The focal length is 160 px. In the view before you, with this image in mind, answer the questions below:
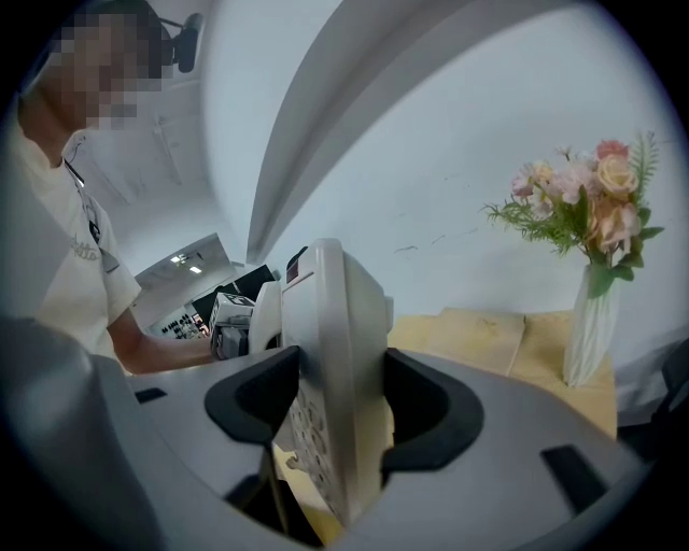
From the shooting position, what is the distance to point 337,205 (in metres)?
0.587

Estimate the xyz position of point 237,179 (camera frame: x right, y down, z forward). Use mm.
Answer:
(-661, -575, 815)

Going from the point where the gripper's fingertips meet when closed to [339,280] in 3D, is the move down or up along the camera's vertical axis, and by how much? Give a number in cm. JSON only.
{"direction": "up", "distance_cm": 4.9}

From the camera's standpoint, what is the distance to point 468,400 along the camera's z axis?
0.124 ft

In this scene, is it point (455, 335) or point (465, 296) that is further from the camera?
point (465, 296)

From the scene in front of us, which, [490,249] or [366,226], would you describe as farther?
[366,226]

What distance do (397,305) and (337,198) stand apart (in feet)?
1.533

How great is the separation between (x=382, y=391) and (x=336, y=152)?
60.0 cm

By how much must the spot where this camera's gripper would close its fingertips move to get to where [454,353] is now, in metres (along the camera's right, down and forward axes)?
(0.245, 0.123, 0.185)

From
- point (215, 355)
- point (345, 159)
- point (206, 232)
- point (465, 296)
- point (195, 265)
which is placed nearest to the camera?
point (215, 355)

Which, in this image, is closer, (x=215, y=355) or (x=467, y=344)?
(x=215, y=355)

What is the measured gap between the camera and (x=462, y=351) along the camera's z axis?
0.931ft

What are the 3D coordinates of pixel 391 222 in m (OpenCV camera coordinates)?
(0.139, -0.150, 0.463)

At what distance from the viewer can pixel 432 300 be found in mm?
484

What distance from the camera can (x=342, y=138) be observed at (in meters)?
0.417

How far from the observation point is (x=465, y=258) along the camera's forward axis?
1.153 ft

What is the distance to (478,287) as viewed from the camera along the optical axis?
353 millimetres

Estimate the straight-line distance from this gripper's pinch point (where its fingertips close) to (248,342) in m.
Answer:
0.125

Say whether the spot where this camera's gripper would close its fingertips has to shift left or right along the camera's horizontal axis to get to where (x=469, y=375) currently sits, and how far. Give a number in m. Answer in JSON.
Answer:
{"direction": "right", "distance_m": 0.060}

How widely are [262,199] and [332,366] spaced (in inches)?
37.41

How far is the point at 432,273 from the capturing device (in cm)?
44.4

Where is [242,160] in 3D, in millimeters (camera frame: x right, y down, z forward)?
(-497, -545, 625)

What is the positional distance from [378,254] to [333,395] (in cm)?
52.6

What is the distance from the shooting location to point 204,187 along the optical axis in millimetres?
2173

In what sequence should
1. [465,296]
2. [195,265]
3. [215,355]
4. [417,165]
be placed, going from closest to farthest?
[215,355] → [417,165] → [465,296] → [195,265]

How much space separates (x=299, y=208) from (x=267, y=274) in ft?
3.566

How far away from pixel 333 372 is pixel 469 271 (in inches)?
17.12
